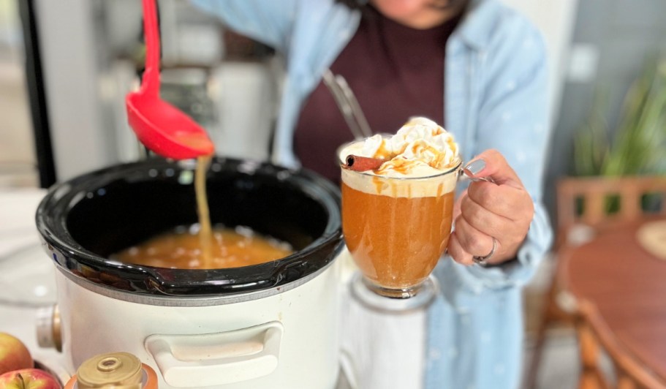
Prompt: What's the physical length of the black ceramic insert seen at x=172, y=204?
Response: 307 millimetres

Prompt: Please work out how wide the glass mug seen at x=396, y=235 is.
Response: 84 millimetres

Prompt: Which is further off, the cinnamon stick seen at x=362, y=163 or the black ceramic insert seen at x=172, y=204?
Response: The black ceramic insert

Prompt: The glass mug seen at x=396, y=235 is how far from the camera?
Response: 683 millimetres

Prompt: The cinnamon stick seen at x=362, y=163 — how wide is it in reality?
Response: 11 millimetres

